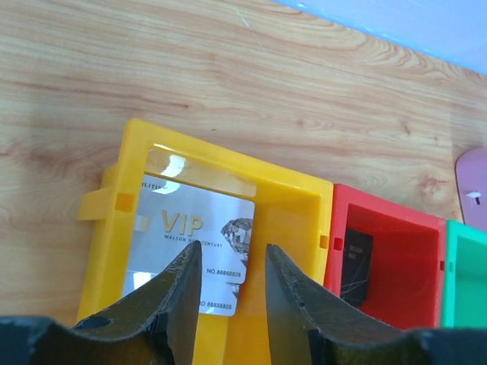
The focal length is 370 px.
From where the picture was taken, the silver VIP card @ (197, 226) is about 222 mm away.
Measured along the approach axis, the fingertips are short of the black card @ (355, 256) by 75 mm.
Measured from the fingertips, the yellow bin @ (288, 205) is 84 mm away.
